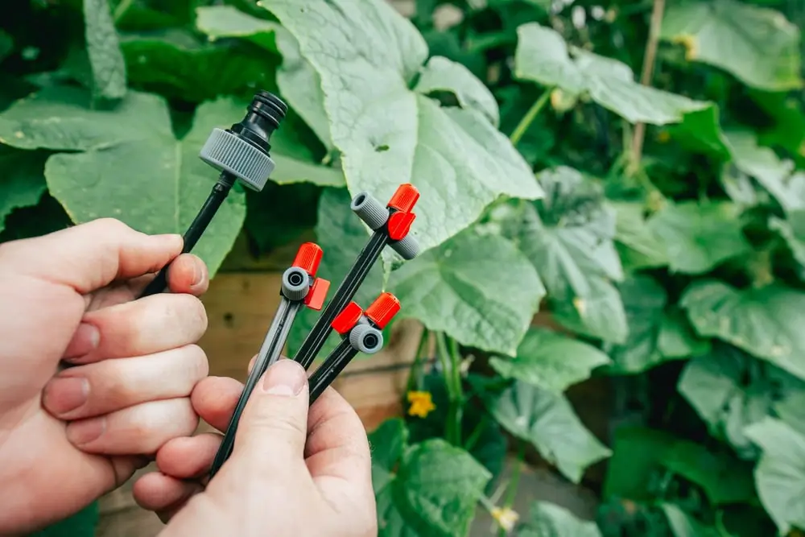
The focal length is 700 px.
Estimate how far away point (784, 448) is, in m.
0.66
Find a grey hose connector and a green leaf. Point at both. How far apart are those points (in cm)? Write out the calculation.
Grey hose connector: pixel (237, 159), depth ≈ 27.1 cm
Green leaf: pixel (595, 79), depth ≈ 50.2 cm
Offset in the image plane ≈ 22.2 cm
Depth offset = 50.2 − 27.1 = 23.1 cm
Distance = √(offset in the image plane² + depth offset²) = √(22.2² + 23.1²) = 32.0 cm
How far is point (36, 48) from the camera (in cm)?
49.0
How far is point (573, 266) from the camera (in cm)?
56.3
